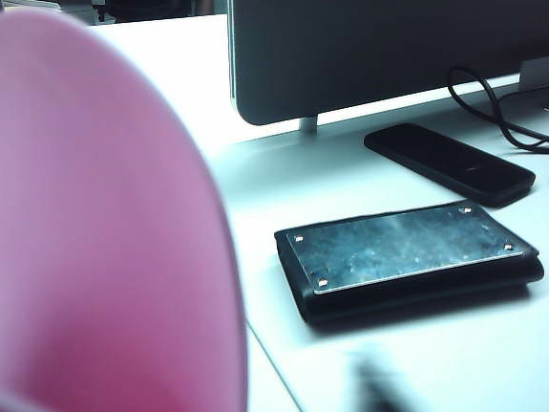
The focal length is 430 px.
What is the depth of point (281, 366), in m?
0.259
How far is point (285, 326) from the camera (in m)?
0.284
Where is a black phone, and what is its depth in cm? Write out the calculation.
Position in the image: (467, 169)
Edge pixels: (374, 132), (524, 195)
Apparent size = sqrt((524 - 374)^2 + (195 - 132)^2) = 163 px
Actual size: about 16.9 cm
Depth = focal length * actual size / apparent size = 430 * 16.9 / 163 = 44.6 cm
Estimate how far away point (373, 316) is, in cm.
29.0
